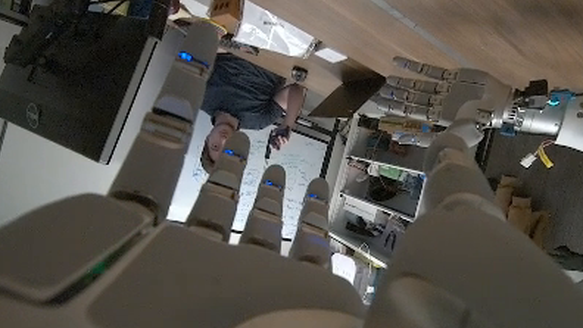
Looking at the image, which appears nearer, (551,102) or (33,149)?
(551,102)

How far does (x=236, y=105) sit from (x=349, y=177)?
4.224 feet

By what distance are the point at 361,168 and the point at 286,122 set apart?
121.7cm

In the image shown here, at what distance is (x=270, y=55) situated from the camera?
4.239 feet

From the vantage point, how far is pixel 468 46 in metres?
0.59

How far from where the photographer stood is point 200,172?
7.197 feet

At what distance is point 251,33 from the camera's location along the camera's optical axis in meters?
0.93

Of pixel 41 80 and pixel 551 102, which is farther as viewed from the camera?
pixel 41 80

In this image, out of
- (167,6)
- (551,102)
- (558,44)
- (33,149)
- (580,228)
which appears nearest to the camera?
(551,102)

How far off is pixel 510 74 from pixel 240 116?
4.700 ft

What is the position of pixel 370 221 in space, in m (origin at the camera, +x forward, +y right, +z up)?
(2.621, 0.656, -0.438)

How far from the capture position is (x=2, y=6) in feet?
3.09

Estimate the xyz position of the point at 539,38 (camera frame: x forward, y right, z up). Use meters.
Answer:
(0.494, 0.402, 0.187)

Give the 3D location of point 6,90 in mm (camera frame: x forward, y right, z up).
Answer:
(1089, -861, 206)

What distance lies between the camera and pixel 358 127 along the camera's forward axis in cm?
269.7

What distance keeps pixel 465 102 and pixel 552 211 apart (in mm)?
1771

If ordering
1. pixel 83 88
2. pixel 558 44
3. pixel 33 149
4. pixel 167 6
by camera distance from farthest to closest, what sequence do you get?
1. pixel 33 149
2. pixel 83 88
3. pixel 167 6
4. pixel 558 44

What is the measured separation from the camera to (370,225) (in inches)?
103.04

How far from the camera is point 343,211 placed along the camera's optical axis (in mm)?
2773

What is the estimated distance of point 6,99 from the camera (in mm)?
1084

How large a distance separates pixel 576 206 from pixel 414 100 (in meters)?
1.76

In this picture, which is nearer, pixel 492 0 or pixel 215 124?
pixel 492 0

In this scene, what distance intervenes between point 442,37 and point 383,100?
165 mm
